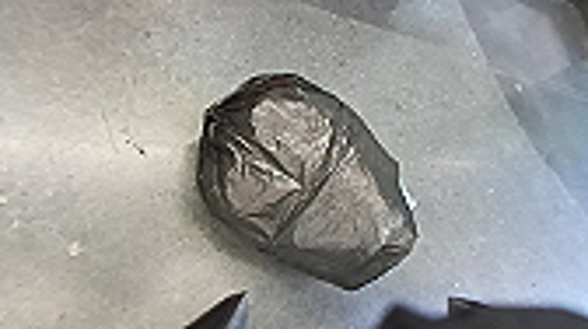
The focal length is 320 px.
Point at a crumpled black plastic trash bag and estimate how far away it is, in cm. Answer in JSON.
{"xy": [306, 180], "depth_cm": 44.8}
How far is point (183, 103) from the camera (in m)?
0.615
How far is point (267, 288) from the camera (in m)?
0.586
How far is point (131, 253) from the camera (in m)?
0.507
